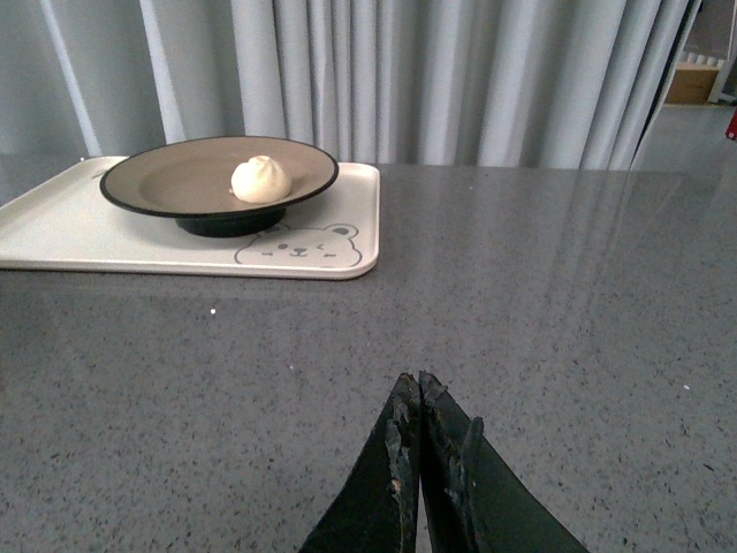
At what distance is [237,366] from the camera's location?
29.2cm

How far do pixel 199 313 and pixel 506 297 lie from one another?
0.238 metres

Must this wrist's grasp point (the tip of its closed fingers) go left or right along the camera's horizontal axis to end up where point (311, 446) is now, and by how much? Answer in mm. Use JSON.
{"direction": "left", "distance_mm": 38}

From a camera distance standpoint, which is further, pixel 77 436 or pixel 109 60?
pixel 109 60

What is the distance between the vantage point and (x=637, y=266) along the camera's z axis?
0.416 meters

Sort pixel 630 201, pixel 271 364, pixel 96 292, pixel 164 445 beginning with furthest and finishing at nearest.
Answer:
pixel 630 201
pixel 96 292
pixel 271 364
pixel 164 445

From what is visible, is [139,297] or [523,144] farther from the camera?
[523,144]

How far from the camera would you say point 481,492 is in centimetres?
6.5

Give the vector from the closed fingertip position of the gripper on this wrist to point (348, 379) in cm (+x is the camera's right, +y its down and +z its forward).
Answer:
(-2.1, 3.8, 18.4)

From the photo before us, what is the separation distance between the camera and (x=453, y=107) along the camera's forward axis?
620 millimetres

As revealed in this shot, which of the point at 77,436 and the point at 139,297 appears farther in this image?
the point at 139,297

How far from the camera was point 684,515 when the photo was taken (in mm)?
213

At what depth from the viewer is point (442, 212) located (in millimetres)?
516

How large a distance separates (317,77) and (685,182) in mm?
506

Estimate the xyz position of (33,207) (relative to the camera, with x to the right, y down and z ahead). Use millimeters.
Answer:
(-369, -82, 500)

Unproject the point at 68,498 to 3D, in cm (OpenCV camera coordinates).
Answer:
(-14.1, 10.2, 21.3)

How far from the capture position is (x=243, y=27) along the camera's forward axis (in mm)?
556

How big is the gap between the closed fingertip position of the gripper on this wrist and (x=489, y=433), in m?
0.174

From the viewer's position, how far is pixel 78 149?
68.8 cm

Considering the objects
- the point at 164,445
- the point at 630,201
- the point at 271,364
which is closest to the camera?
the point at 164,445

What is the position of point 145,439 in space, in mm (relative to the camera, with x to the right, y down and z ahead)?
(-119, 84, 243)

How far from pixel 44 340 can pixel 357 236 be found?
26.7cm

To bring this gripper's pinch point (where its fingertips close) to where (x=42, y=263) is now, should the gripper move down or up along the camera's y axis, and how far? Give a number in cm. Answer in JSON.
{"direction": "up", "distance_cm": 3.8}

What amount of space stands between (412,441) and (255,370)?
0.754 ft

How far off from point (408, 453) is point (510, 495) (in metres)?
0.016

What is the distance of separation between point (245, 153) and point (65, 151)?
353mm

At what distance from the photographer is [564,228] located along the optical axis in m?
0.486
